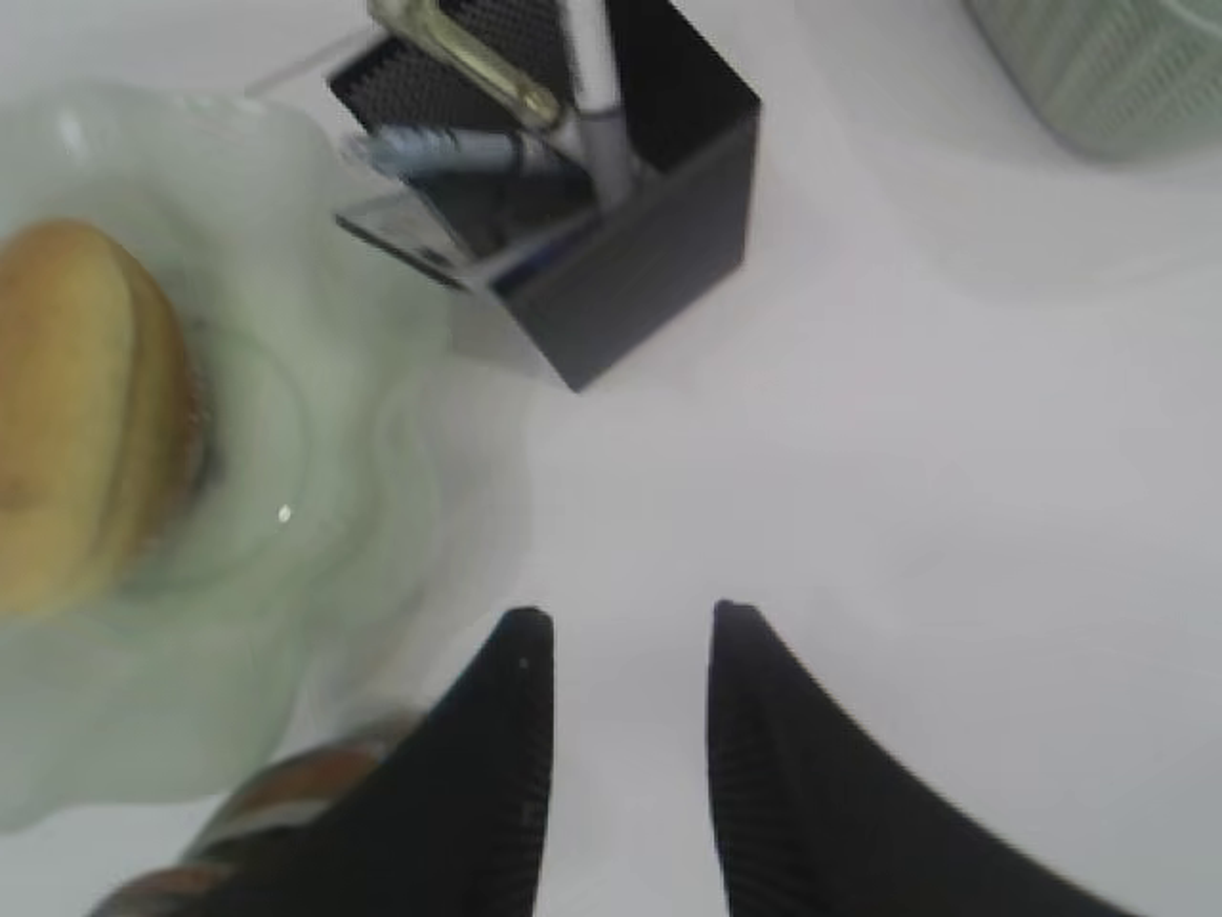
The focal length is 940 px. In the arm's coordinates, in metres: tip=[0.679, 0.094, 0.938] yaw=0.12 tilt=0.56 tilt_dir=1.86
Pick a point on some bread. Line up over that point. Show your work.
Bread: at (100, 425)
Spot straight below the gripper: (679, 634)
Error right in the picture ≈ -0.156 m
Error up in the picture ≈ 0.056 m
Picture right, in the arm's axes = (cos(yaw), sin(yaw)) = (cos(0.12), sin(0.12)) = (0.993, 0.120)
Picture up, in the arm's axes = (-sin(yaw), cos(yaw)) = (-0.120, 0.993)
Move = error right · picture right + error up · picture up = -0.156 · (0.993, 0.120) + 0.056 · (-0.120, 0.993) = (-0.162, 0.037) m
Goal = tip + move = (0.679, 0.094) + (-0.162, 0.037) = (0.517, 0.131) m
Length of the move = √((-0.162)² + 0.037²) = 0.166 m
Lined up already (within 0.02 m)? 0.166 ≥ 0.02, so no
